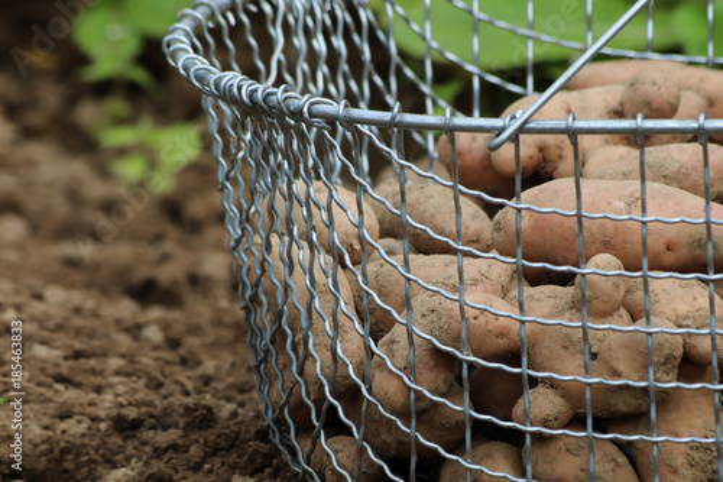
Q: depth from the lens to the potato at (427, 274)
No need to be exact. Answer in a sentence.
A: The camera is separated from the potato at (427, 274) by 71 centimeters.
